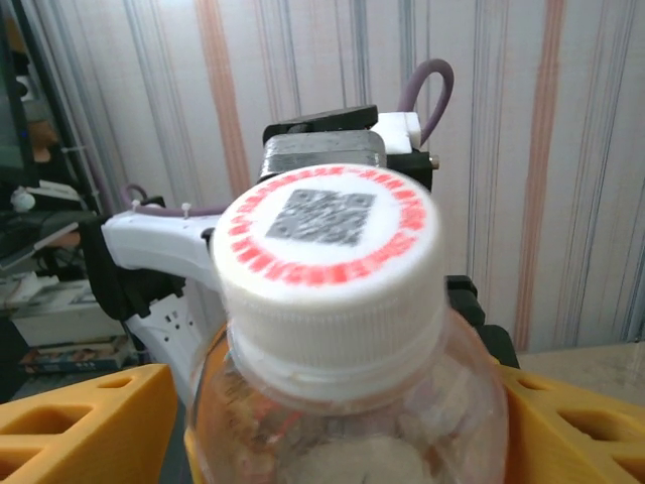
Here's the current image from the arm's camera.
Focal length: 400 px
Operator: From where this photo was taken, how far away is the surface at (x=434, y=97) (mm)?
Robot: 644
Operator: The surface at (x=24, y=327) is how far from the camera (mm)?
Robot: 876
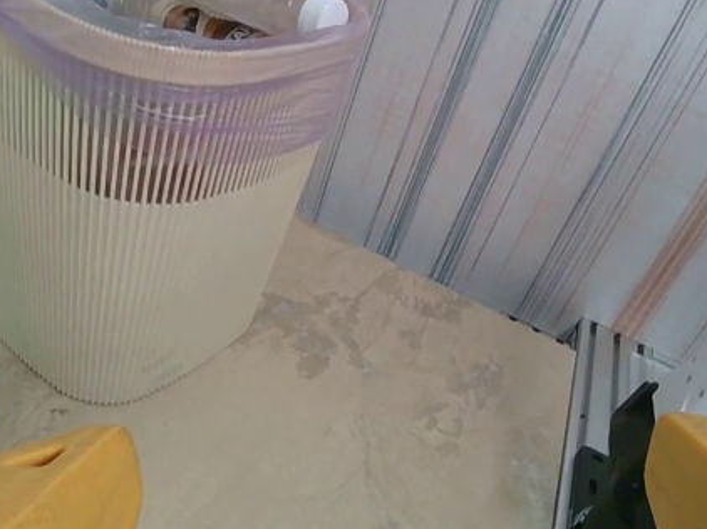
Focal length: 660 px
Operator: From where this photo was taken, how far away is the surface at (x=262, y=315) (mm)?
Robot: 634
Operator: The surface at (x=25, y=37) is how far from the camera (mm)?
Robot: 328
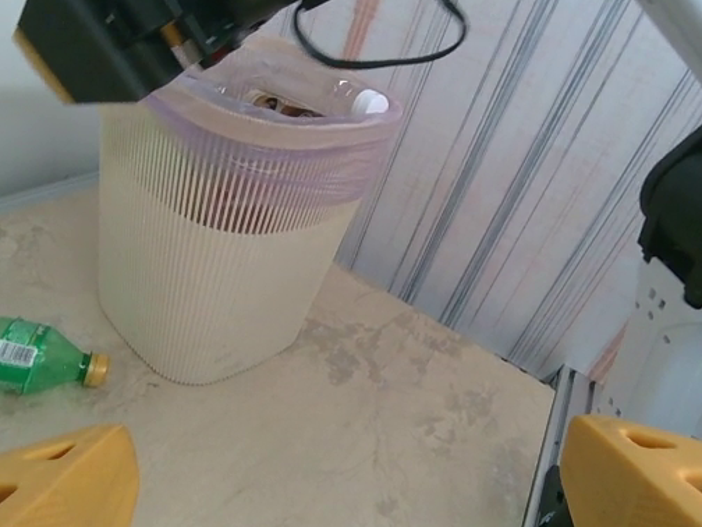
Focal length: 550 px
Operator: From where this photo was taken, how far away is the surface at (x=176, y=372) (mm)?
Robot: 543
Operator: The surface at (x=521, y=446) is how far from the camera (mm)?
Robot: 640
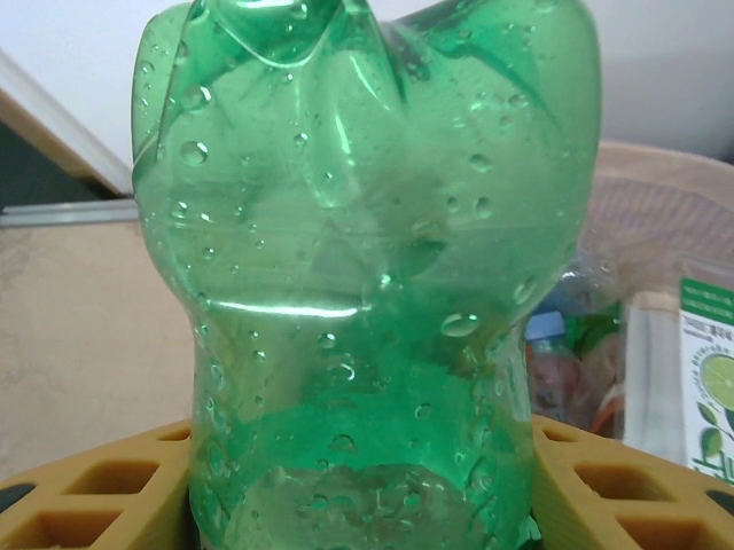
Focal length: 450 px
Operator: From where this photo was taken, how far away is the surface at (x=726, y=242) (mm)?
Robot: 233
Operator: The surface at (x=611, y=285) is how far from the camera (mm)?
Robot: 267
